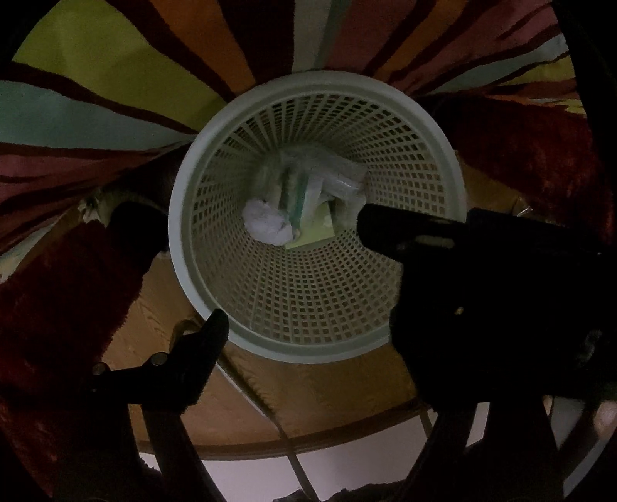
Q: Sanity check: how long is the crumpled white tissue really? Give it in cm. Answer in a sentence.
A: The longest side of the crumpled white tissue is approximately 7.5 centimeters.
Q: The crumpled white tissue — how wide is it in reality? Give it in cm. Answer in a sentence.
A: The span of the crumpled white tissue from edge to edge is 5.1 centimeters.
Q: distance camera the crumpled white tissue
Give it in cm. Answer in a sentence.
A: The distance between the camera and the crumpled white tissue comes out to 29.8 centimeters.
